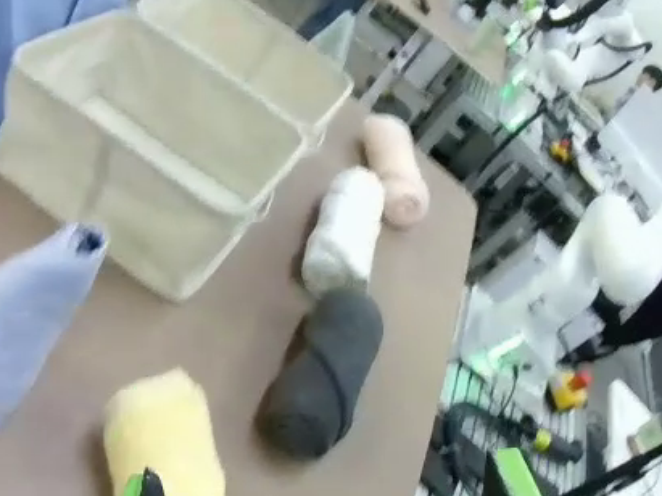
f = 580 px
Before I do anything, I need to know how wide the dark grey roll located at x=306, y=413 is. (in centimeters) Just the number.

7.4

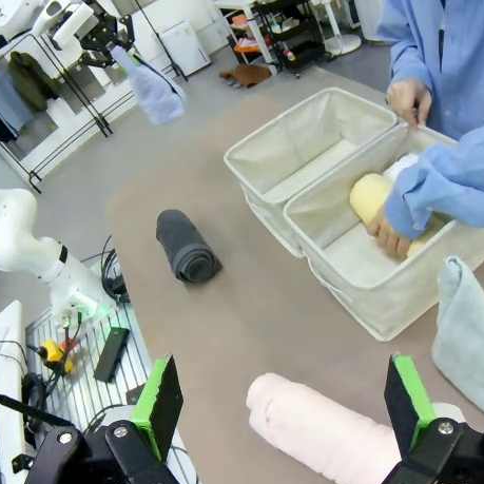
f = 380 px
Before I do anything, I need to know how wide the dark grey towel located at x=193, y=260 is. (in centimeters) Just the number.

7.7

